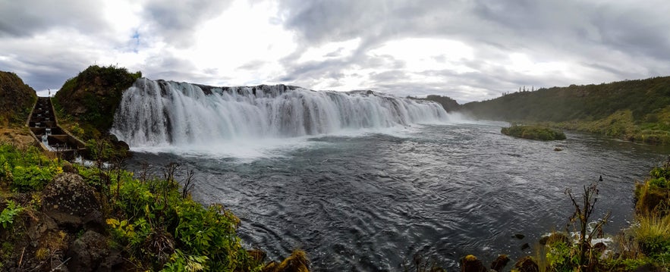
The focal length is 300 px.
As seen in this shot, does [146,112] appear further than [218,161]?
Yes

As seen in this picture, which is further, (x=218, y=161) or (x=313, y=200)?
(x=218, y=161)

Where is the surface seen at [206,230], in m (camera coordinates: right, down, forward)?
(-1.78, 1.31, 4.20)

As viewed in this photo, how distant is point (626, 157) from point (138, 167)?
27.0m

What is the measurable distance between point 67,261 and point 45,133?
14.5m

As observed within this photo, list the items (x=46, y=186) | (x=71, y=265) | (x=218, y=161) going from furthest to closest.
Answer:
(x=218, y=161), (x=46, y=186), (x=71, y=265)

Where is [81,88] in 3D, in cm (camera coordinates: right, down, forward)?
(-1535, -289, 1836)

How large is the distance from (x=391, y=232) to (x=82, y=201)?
599cm

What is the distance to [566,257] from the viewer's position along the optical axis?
15.2ft

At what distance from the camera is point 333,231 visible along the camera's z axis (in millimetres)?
7363

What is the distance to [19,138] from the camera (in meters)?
10.4

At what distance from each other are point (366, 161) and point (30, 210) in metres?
13.2

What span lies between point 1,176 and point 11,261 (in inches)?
85.7

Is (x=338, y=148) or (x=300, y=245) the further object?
(x=338, y=148)

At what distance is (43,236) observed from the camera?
3.51 metres

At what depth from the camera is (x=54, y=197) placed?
3.92 metres

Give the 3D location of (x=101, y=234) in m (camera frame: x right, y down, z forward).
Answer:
(-3.04, 1.28, 3.94)

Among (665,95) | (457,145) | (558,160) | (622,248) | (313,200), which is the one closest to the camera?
(622,248)

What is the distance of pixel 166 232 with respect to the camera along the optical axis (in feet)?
12.7

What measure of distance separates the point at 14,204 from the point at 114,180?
149 centimetres

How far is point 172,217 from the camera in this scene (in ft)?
14.1

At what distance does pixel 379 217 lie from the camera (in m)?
8.33

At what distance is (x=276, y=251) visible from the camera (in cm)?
632
